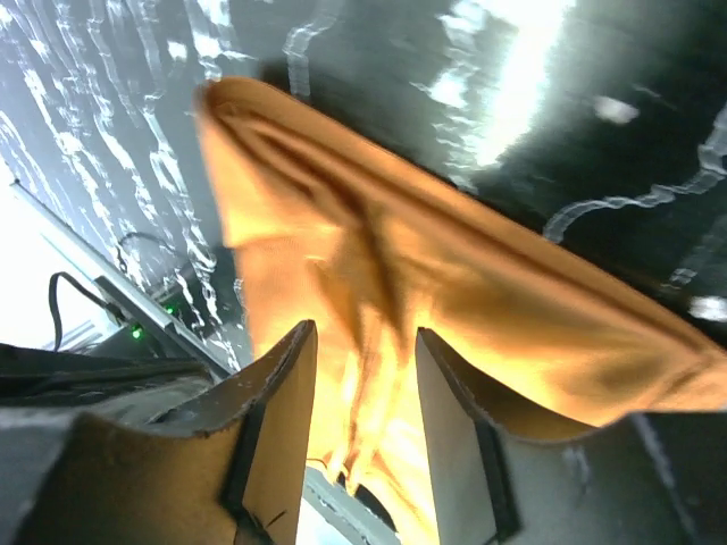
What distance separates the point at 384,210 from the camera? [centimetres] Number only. 13.4
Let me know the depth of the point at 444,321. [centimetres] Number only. 14.4
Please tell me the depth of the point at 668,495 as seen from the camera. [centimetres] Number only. 3.0
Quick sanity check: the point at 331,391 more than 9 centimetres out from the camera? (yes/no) yes
